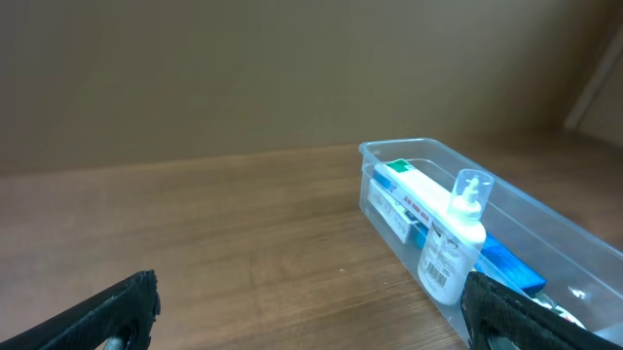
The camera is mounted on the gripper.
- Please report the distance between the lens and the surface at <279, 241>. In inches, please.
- about 16.0 inches
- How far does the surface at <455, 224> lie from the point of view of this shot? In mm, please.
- about 298 millimeters
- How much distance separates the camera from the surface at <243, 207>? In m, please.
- about 0.467 meters
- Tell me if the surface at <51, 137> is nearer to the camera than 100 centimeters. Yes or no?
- yes
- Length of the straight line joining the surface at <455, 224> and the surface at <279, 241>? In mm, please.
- about 211 millimeters
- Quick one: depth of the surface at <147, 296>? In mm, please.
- about 90 millimeters
